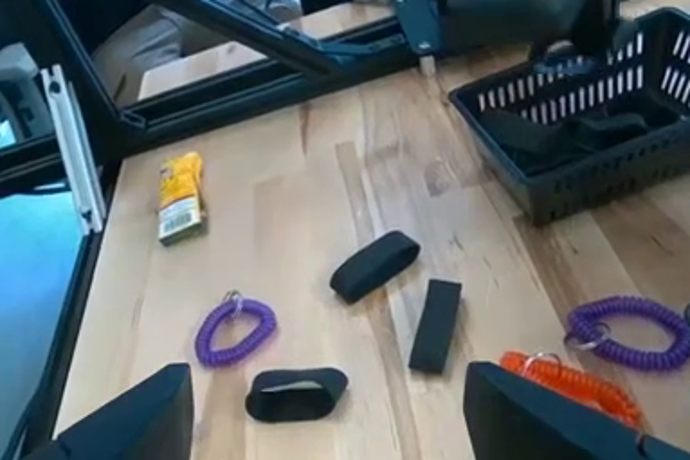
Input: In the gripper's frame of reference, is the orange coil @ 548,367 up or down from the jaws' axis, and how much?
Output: In the gripper's own frame, the vertical correction needed to align with the orange coil @ 548,367 is 9 cm down.
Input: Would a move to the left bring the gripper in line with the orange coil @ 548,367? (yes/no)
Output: no
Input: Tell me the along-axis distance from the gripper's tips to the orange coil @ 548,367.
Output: Along where the gripper points, the separation between its tips and the orange coil @ 548,367 is 16 cm.
